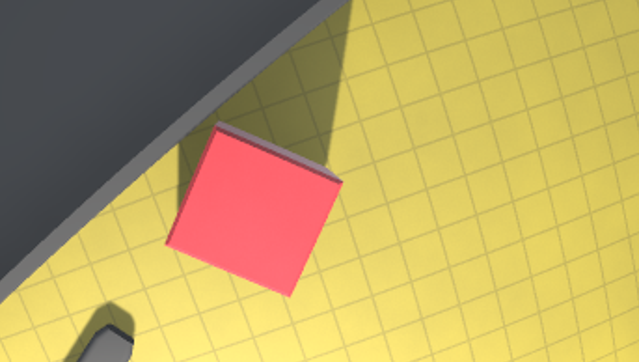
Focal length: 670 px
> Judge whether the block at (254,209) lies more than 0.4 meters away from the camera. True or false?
false
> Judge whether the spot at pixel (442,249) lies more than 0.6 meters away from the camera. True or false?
false
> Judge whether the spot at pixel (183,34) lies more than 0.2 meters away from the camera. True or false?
true
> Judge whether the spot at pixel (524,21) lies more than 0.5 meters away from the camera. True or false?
false
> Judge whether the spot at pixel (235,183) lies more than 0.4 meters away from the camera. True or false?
false
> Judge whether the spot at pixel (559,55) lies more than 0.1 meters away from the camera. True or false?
true
